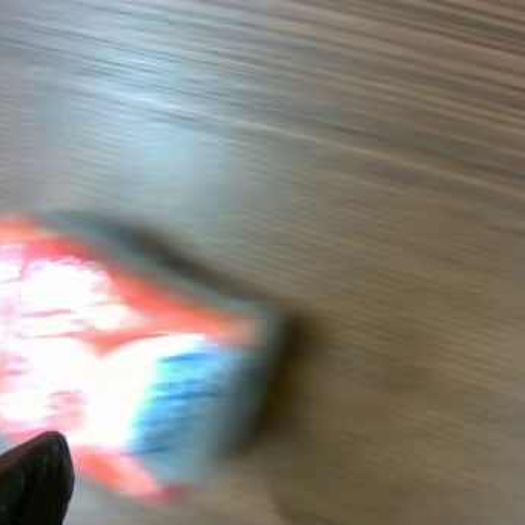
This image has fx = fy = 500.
Operator: At what distance from the camera does the red packet appear? Reply in plain English.
Robot: About 0.140 m from the camera.
Operator: How much do the fingers need to go left or right to get in line with the red packet? Reply in plain English.
Robot: Probably 0.058 m to the left.
